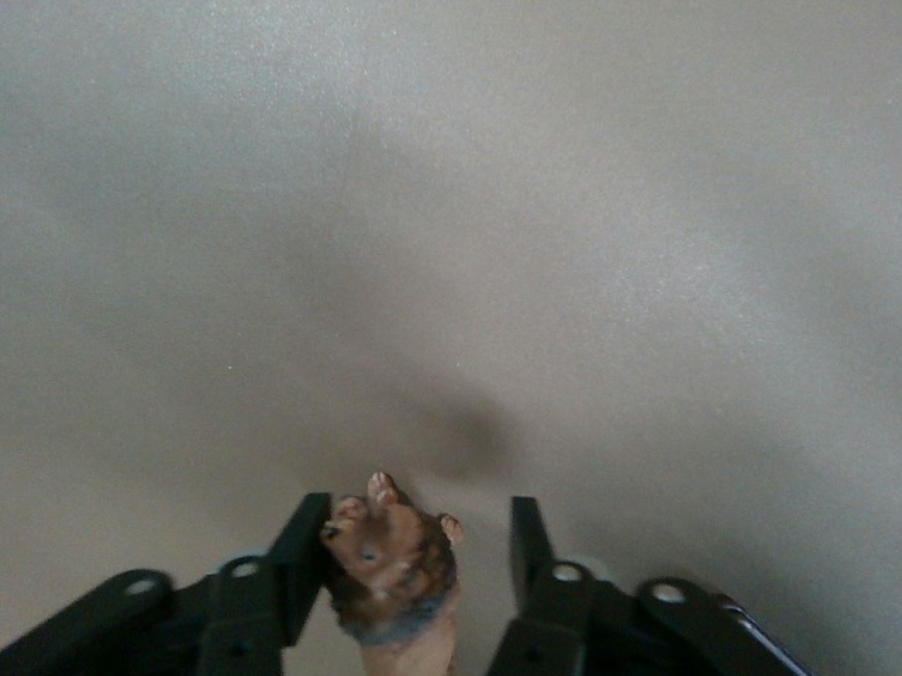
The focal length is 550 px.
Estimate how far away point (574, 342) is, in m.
0.18
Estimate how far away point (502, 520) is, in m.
0.20
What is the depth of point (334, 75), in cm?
17.6
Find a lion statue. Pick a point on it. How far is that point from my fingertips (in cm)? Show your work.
Where the fingertips would meet: at (421, 550), depth ≈ 16.4 cm
Lion statue: at (391, 564), depth ≈ 13.8 cm
Forward = object depth - fingertip depth = 13.8 - 16.4 = -2.6 cm
Right of the fingertips ≈ -0.6 cm
Down from the fingertips ≈ -0.6 cm
Total distance = √(forward² + right² + down²) = √((-2.6)² + (-0.6)² + (-0.6)²) = 2.7 cm
